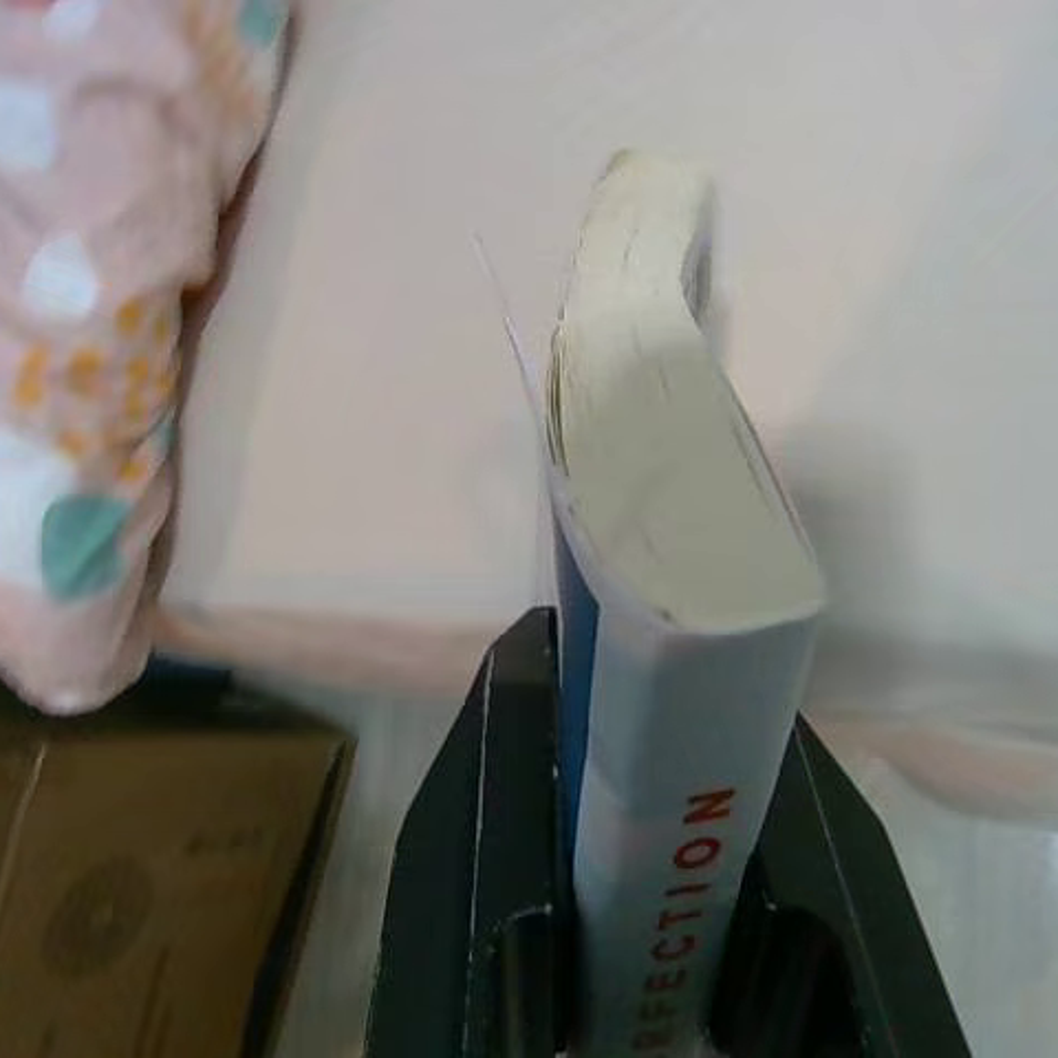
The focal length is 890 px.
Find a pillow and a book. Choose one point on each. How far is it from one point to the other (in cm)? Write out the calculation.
Pillow: at (38, 155), depth ≈ 40.1 cm
Book: at (684, 563), depth ≈ 5.7 cm
Gap in the image plane ≈ 28.9 cm
Depth gap = 40.1 - 5.7 = 34.4 cm
Straight-line distance = √(gap in the image plane² + depth gap²) = √(28.9² + 34.4²) = 44.9 cm
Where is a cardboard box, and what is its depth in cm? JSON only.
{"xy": [155, 825], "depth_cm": 77.8}
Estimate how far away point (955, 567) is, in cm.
25.5
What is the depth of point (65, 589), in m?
0.391
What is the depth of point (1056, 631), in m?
0.240
